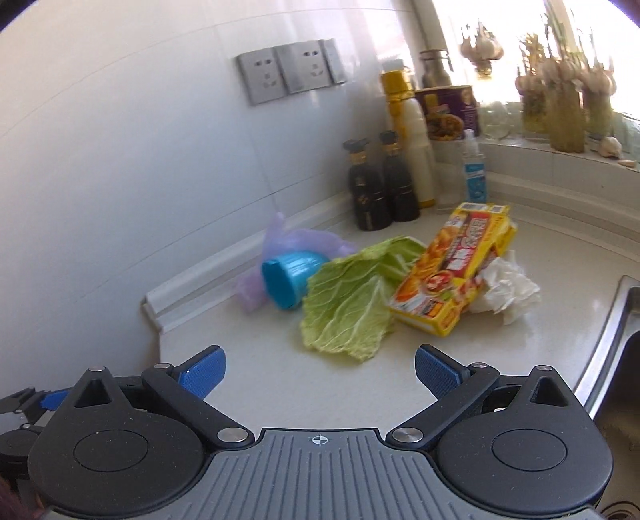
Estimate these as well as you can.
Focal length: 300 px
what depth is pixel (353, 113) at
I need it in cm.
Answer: 47.3cm
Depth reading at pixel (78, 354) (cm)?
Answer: 36.3cm
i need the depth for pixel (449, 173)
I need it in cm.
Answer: 47.2cm
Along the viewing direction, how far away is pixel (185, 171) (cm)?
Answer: 37.9cm
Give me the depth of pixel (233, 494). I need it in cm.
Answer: 4.1cm
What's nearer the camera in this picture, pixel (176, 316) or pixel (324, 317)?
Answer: pixel (324, 317)
